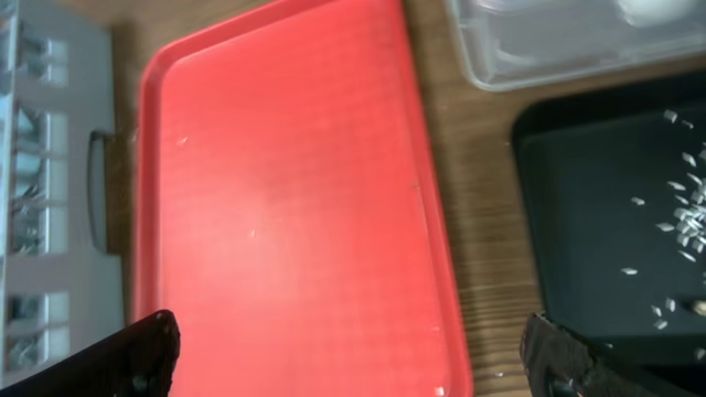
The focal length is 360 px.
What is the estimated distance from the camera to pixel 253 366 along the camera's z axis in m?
0.310

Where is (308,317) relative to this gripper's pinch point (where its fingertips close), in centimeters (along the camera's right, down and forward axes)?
(-3.5, 6.7, 20.9)

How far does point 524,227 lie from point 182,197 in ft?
1.064

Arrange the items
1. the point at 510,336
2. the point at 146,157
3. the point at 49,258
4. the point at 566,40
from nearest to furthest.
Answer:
1. the point at 510,336
2. the point at 566,40
3. the point at 49,258
4. the point at 146,157

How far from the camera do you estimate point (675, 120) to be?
247 mm

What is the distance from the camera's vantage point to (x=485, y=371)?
0.254 metres

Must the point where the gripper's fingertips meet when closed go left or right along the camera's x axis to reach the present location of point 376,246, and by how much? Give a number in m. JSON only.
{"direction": "right", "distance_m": 0.023}

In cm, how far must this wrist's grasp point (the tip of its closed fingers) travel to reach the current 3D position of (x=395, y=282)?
19.8

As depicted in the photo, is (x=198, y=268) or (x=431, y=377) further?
(x=198, y=268)

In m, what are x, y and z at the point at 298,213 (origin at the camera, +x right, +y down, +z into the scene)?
(-0.047, 0.014, 0.326)

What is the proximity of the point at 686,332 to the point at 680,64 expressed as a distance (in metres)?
0.184

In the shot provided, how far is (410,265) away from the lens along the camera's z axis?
28.5cm

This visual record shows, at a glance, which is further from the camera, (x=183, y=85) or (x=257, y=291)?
(x=183, y=85)

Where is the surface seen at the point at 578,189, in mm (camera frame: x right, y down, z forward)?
(166, -6, 258)

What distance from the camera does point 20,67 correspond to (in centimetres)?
35.5

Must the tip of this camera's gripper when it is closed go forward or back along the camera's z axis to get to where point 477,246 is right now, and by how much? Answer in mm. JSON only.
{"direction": "forward", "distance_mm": 179}

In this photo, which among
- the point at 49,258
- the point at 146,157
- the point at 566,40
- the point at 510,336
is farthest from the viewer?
the point at 146,157

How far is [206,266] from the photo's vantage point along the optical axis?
346 mm

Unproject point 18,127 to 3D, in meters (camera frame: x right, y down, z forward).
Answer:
(-0.317, -0.067, 0.339)

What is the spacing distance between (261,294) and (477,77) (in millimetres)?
265

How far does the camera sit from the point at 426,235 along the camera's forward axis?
0.937 feet

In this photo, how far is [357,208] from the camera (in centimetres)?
30.9

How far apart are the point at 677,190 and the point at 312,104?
0.954 feet

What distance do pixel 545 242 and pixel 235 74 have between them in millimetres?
337

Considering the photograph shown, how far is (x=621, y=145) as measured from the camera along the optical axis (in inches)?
10.02

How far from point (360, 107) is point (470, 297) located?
0.187m

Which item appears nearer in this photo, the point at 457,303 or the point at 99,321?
the point at 457,303
